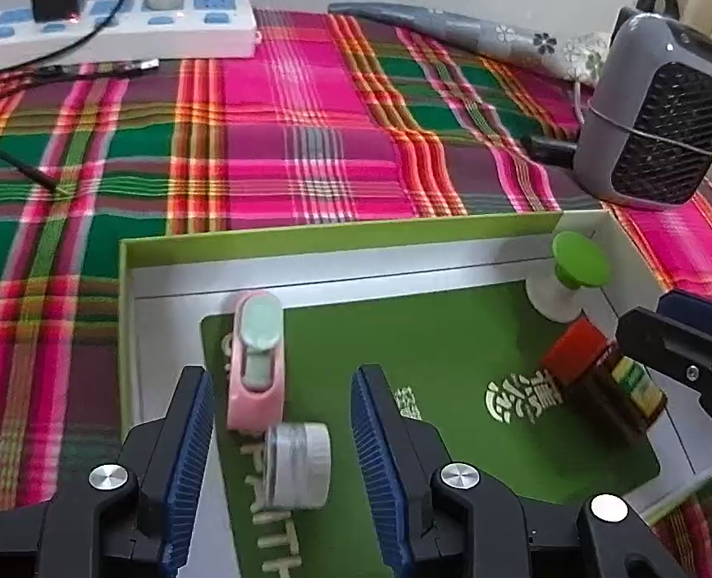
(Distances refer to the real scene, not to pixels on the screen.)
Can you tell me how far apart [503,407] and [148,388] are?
0.139m

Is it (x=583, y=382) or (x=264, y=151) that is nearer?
(x=583, y=382)

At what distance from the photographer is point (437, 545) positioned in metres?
0.073

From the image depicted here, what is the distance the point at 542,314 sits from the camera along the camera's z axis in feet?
0.768

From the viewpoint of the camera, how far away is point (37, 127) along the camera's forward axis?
246 mm

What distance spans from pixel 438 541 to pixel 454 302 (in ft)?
0.529

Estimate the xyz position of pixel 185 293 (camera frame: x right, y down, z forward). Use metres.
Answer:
(-0.068, 0.002, 0.194)

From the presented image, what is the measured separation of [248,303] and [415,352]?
7.2 cm

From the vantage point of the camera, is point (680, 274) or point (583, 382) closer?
point (583, 382)

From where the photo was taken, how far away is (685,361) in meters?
0.144

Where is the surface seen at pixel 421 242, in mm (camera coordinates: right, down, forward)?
(28, -20, 215)

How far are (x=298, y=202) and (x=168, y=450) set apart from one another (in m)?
0.180

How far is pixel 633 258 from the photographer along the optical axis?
23.4 centimetres

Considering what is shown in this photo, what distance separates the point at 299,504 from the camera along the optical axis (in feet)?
0.471

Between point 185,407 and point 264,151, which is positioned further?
point 264,151

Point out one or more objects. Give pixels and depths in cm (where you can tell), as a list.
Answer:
- small jar (296, 466): 14.1 cm
- tray (136, 349)

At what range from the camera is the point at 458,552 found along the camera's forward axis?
0.071 m

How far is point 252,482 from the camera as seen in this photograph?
0.516 feet
